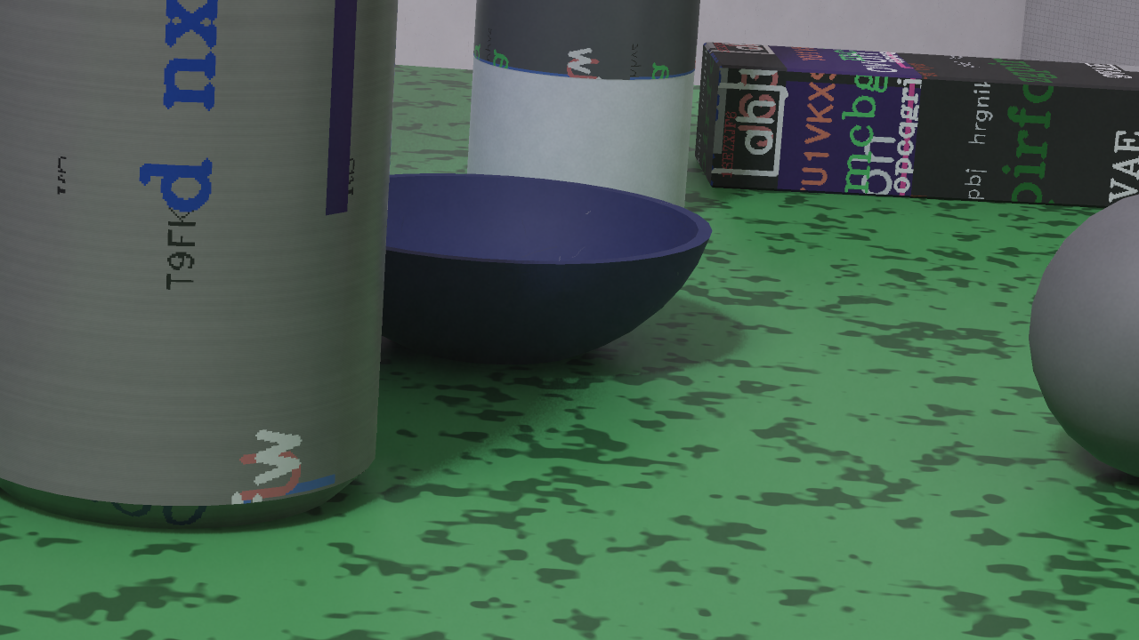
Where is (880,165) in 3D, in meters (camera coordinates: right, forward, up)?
(0.090, 0.815, 0.044)

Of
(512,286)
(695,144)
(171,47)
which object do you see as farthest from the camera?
(695,144)

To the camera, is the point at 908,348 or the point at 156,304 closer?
the point at 156,304

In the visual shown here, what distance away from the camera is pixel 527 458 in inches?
21.15

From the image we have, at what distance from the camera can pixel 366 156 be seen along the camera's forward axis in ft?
1.584

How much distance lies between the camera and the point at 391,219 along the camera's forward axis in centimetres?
65.0

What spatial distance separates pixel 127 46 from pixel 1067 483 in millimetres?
203

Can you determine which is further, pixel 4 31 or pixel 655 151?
pixel 655 151

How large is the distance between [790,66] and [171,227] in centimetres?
37.5

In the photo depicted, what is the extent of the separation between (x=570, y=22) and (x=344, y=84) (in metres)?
0.266

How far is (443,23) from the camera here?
402.3cm

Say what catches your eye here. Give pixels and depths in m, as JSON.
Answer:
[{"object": "bowl", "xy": [528, 292], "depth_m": 0.577}]

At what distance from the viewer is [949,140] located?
81.4 cm

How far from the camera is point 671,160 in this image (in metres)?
0.756

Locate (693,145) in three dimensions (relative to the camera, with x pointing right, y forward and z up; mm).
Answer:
(39, 881, 54)

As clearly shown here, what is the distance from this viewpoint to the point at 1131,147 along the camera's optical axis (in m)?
0.818

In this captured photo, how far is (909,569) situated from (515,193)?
0.200 meters

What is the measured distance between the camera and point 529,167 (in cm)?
74.6
